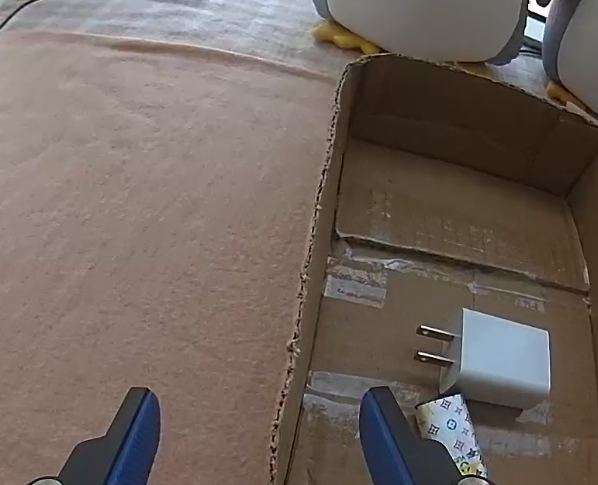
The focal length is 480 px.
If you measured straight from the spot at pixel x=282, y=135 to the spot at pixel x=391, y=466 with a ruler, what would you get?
Around 22.9 centimetres.
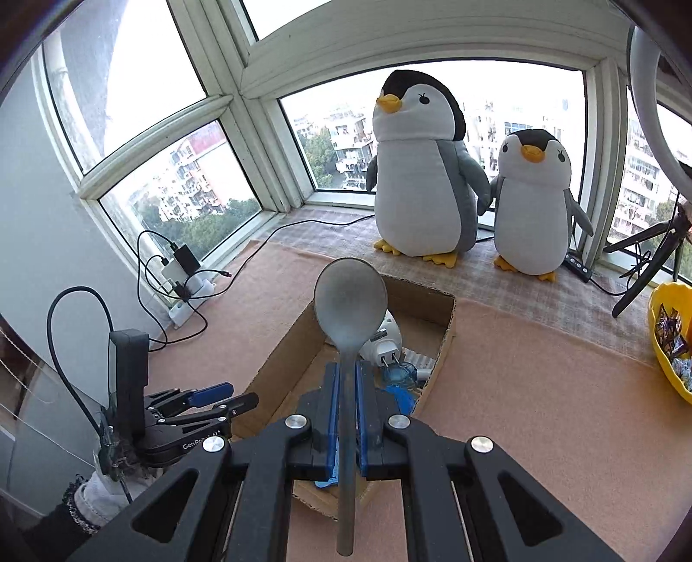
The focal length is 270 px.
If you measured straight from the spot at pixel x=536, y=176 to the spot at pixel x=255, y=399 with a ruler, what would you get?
Around 41.5 centimetres.
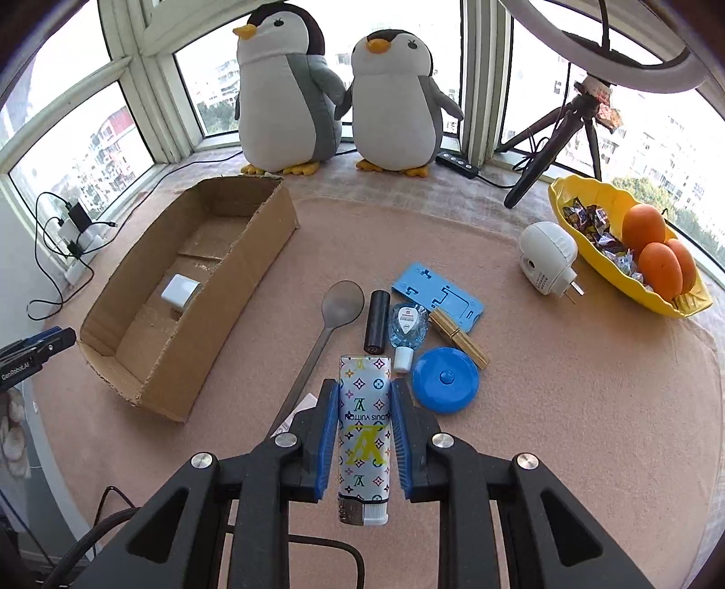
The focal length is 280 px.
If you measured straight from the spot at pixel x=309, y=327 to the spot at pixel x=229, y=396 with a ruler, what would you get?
Around 9.3 centimetres.
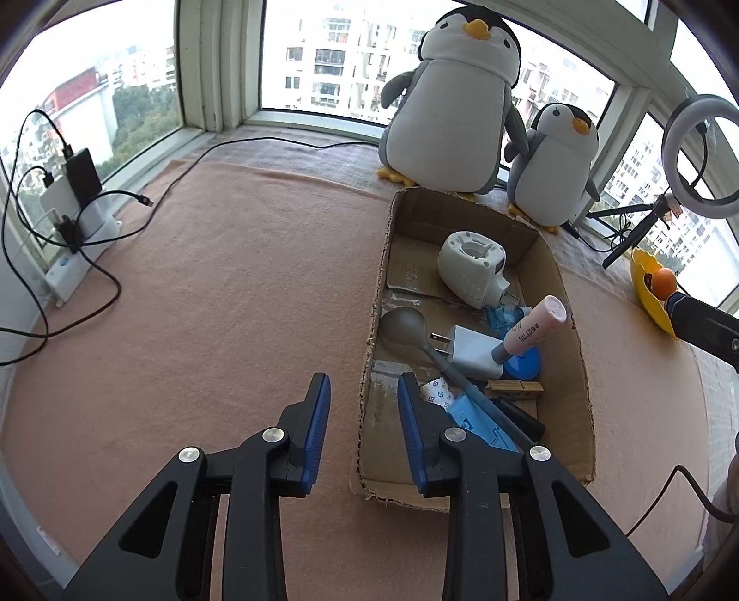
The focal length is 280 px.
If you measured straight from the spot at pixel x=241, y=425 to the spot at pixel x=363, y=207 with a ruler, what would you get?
Around 26.8 centimetres.
